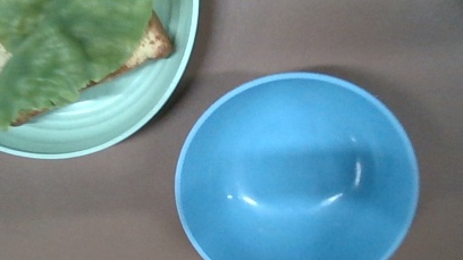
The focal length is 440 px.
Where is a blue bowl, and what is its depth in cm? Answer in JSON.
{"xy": [296, 184], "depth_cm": 29.2}
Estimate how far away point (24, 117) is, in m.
0.269
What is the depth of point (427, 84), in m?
0.275
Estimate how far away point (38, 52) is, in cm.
23.9
